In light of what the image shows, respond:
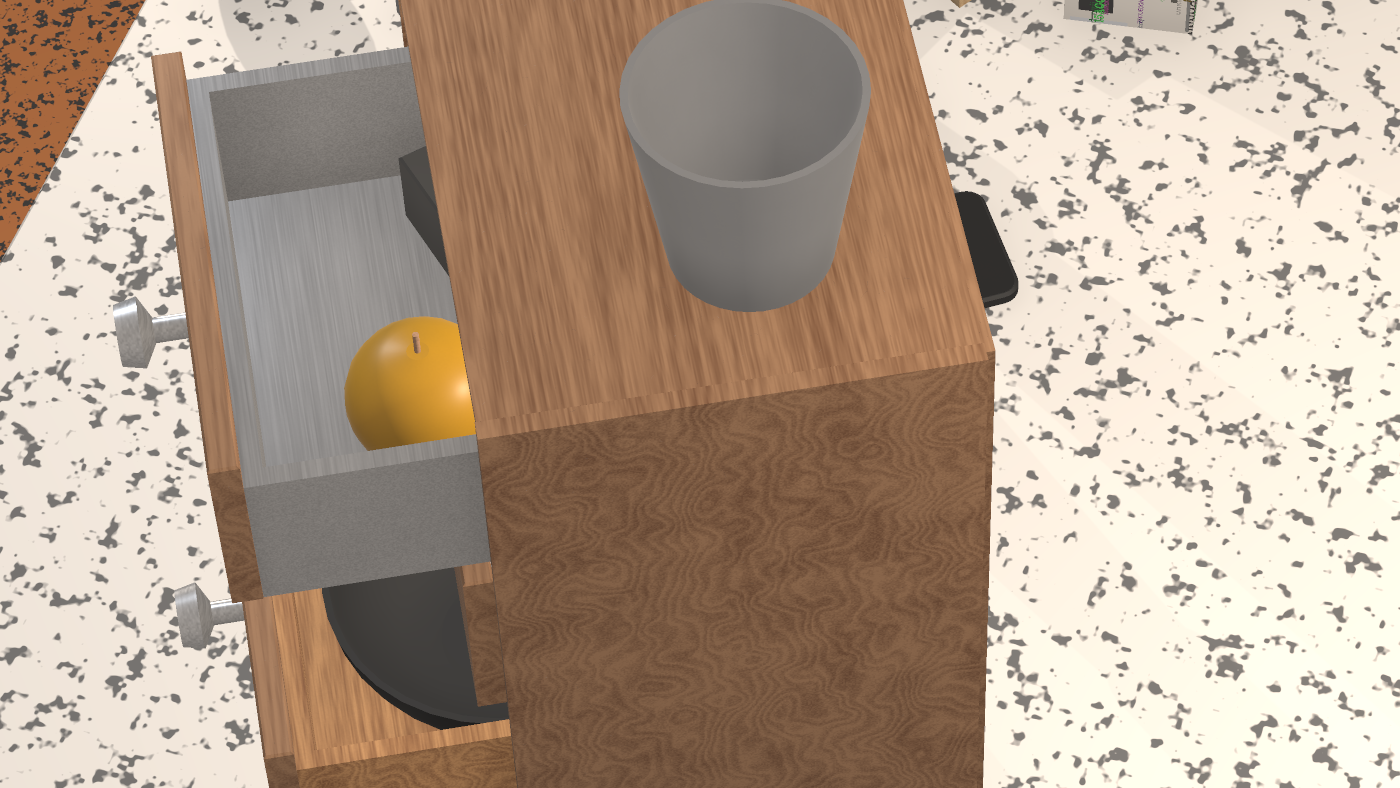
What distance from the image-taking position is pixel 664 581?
182.1cm

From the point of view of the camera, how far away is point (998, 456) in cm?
232.3

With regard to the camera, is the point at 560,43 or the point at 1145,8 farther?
the point at 1145,8

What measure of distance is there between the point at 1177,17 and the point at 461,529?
2.603ft

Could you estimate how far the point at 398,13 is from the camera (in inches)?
98.67

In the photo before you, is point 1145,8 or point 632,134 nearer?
point 632,134

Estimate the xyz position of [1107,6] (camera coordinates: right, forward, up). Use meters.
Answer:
(0.211, 2.475, 0.200)

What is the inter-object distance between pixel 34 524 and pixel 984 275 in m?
0.483

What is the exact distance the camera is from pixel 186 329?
1.828 meters

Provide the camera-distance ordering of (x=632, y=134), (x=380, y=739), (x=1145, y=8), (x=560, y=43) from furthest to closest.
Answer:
(x=1145, y=8) → (x=380, y=739) → (x=560, y=43) → (x=632, y=134)

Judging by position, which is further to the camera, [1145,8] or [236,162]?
[1145,8]

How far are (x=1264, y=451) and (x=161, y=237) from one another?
566mm

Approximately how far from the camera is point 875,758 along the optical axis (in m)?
1.946

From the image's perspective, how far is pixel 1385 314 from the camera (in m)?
2.367

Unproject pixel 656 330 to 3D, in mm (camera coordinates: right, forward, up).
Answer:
(-16, 1758, 23)

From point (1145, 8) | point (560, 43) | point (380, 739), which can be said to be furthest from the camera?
point (1145, 8)

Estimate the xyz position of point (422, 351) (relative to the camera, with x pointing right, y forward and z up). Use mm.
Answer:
(-105, 1803, 16)

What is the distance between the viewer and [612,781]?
1.926m

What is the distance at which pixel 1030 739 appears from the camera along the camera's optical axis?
2225mm

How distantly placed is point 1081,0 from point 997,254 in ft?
0.549

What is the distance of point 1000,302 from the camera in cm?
237.6

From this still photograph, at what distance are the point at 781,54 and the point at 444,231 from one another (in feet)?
0.479

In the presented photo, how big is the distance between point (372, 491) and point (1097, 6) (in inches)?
32.11
